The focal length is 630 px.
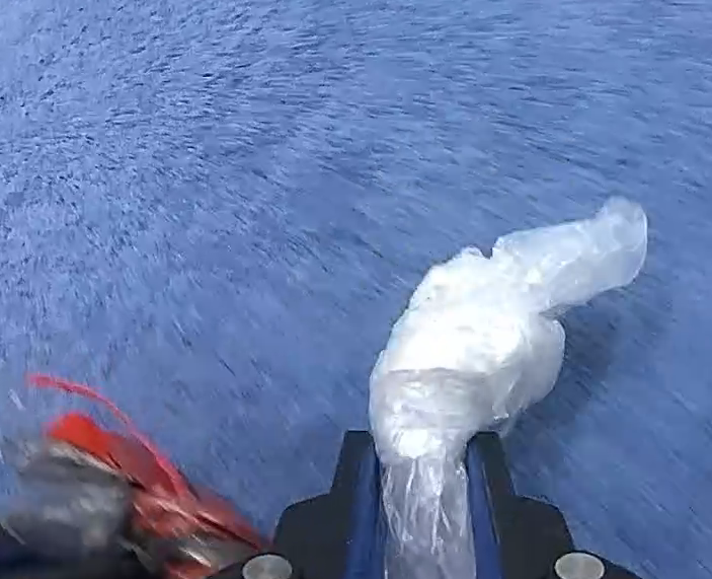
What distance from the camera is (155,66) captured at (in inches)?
8.82

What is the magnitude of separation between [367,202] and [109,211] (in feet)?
0.284

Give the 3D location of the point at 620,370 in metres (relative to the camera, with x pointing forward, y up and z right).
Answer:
(0.139, -0.019, 0.063)

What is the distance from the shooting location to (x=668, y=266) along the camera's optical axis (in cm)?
14.8

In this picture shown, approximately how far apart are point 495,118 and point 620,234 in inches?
2.50

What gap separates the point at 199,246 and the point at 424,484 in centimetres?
10.5

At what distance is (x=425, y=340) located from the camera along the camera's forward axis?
0.385 feet

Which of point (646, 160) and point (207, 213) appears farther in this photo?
point (207, 213)

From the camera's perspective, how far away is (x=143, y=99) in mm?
216

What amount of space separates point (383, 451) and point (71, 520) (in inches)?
2.68

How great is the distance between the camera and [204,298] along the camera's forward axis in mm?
170

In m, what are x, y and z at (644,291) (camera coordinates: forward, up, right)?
(0.146, 0.000, 0.073)

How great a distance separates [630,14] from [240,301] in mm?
165

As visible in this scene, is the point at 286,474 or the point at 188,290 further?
the point at 188,290

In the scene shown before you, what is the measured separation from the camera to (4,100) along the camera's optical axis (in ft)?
0.794

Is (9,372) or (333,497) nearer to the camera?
(333,497)

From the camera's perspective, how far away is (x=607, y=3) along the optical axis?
0.645 ft

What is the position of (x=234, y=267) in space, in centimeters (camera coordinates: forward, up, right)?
(17.3, 0.6, -3.4)

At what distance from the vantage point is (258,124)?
19.6 cm

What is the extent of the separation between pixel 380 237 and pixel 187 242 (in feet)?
0.190

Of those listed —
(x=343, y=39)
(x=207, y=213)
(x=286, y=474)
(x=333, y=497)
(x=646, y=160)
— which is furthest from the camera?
(x=343, y=39)

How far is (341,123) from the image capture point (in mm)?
190

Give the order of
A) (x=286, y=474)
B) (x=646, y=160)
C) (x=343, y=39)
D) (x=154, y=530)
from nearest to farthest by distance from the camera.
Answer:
(x=154, y=530), (x=286, y=474), (x=646, y=160), (x=343, y=39)
